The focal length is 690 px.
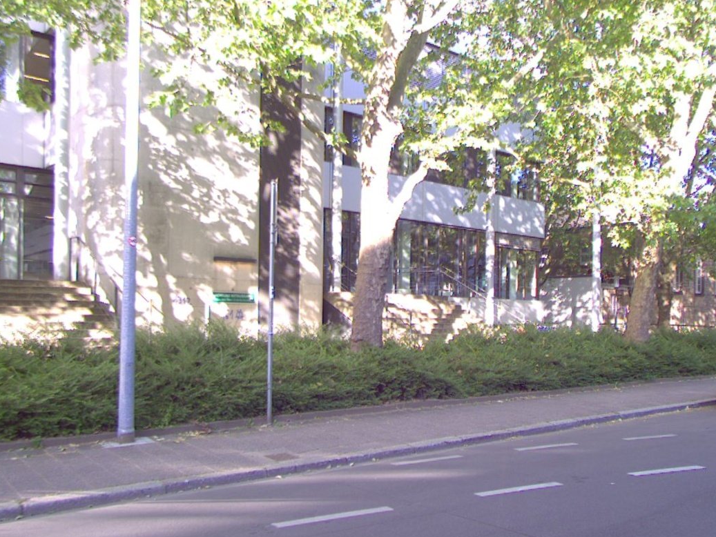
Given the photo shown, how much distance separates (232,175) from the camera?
59.9ft

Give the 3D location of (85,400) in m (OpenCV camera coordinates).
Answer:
(-3.20, 1.50, 8.01)

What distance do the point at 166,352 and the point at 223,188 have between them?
8617mm

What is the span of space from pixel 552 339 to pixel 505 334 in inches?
43.3

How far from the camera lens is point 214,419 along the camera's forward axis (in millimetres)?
8851

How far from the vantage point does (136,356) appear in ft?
30.1

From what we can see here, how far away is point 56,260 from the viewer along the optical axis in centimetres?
1630

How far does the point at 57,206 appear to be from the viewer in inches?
645

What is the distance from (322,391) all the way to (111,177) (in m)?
9.44

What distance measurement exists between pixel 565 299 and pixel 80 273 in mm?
33861

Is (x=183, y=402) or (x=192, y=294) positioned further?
(x=192, y=294)

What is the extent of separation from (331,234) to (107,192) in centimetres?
720

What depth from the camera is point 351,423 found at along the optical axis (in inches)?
365

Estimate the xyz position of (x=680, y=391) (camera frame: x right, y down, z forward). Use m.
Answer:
(6.85, 2.50, 14.37)

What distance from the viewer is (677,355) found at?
16.9m

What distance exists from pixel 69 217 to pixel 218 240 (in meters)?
3.80

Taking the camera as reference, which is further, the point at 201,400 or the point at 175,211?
the point at 175,211

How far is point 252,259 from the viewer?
18.4 m

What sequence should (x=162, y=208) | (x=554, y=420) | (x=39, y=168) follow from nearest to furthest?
(x=554, y=420), (x=162, y=208), (x=39, y=168)

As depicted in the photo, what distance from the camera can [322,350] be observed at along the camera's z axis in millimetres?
10852

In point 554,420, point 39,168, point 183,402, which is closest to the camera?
point 183,402

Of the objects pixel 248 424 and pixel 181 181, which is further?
pixel 181 181

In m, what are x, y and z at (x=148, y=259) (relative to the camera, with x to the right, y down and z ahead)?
(-5.08, -0.20, 16.74)
